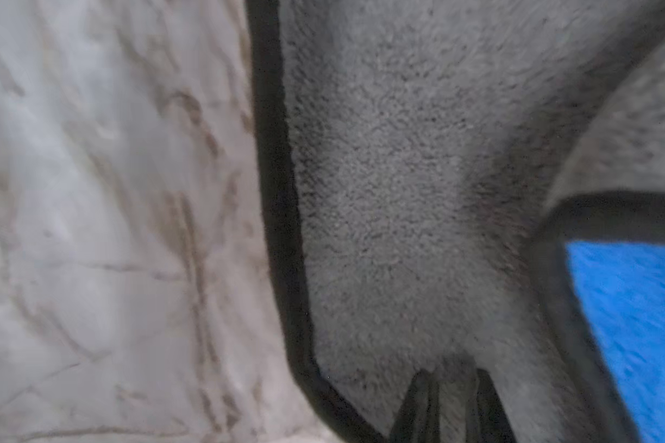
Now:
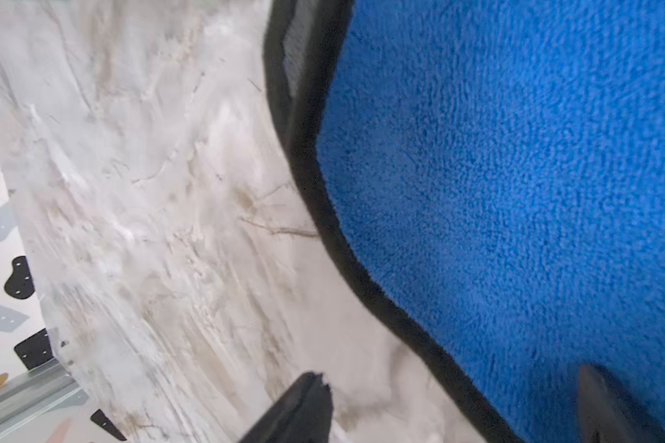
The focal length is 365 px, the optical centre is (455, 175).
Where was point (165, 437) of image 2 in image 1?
out of view
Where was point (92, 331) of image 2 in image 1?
out of view
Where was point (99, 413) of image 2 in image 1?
out of view
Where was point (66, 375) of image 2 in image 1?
out of view
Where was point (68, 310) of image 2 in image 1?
out of view
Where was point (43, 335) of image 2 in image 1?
out of view
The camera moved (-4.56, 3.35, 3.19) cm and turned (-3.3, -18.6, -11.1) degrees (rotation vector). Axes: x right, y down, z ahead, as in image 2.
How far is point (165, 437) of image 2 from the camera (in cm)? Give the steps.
Same point in image 1: out of view, so can't triangulate
Depth by eye ≈ 27.4 cm
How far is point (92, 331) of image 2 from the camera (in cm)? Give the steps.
Same point in image 1: out of view, so can't triangulate
Depth by eye ≈ 28.7 cm
